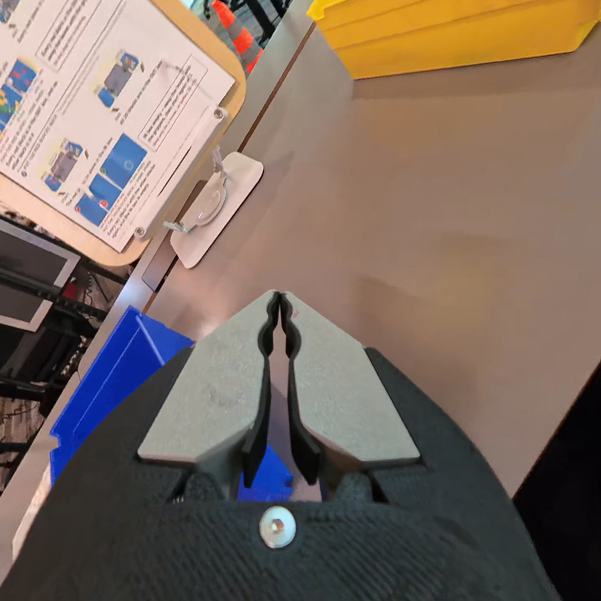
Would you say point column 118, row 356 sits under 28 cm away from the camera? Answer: No.
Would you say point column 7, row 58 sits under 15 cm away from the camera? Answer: No.
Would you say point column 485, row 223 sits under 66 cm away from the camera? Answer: Yes.
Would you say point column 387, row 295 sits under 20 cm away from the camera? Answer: No.
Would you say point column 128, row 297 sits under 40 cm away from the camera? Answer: No.
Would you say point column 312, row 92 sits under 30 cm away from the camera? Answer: No.
